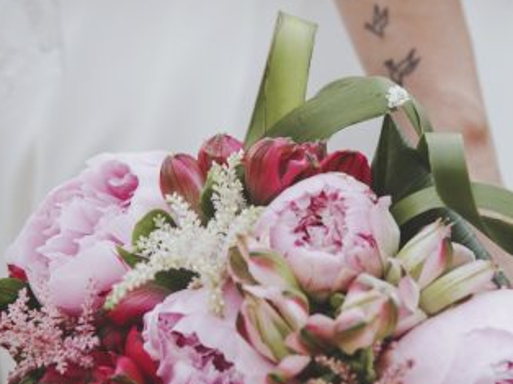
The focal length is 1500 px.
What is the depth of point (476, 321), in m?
0.612
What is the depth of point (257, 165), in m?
0.645
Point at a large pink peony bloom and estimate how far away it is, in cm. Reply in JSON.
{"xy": [218, 379], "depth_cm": 62.0}
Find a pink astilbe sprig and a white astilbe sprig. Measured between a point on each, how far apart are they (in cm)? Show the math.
Pink astilbe sprig: at (18, 332), depth ≈ 65.0 cm
White astilbe sprig: at (195, 237), depth ≈ 63.4 cm
Offset in the image plane ≈ 8.9 cm
Depth offset = 65.0 - 63.4 = 1.6 cm
Distance = √(offset in the image plane² + depth offset²) = √(8.9² + 1.6²) = 9.0 cm
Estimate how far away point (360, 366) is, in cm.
60.9
